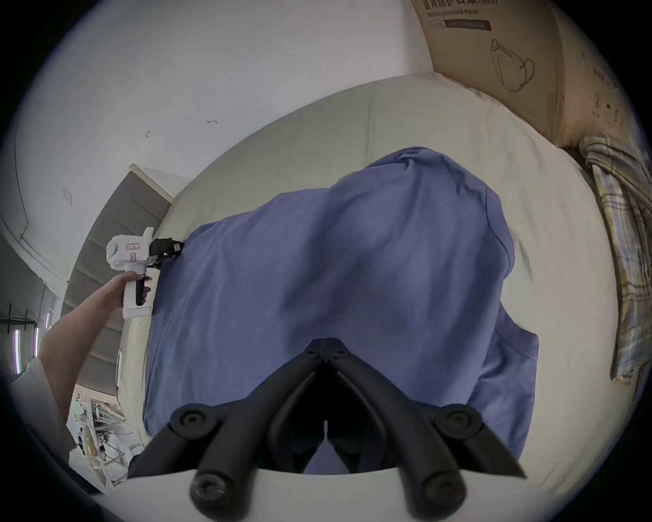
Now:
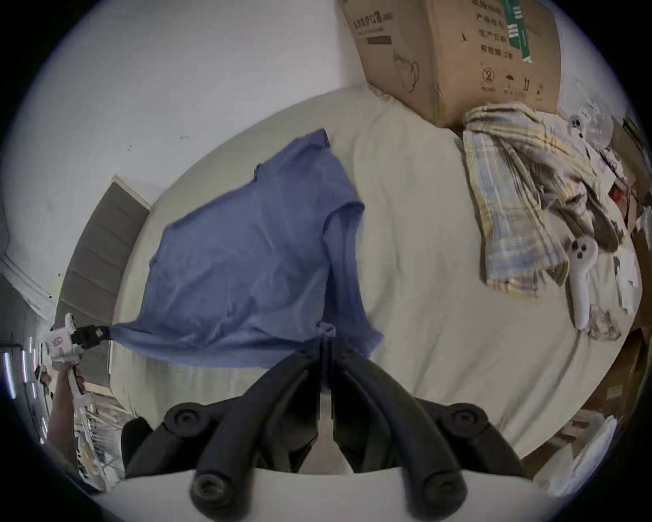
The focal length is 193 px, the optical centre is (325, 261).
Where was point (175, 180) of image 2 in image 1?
[202, 172]
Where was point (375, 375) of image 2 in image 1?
on the gripper
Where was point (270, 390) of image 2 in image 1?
on the gripper
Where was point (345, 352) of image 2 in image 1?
on the gripper
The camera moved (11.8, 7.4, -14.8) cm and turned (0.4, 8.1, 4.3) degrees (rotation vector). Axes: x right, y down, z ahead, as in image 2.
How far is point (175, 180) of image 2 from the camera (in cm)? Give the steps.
Match in image 1: (202, 172)
Lens distortion: too large to triangulate
Depth by eye ≈ 87.0 cm
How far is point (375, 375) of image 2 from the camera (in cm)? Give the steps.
Match in image 1: it moves with the camera, so can't triangulate
Depth by eye ≈ 6.9 cm
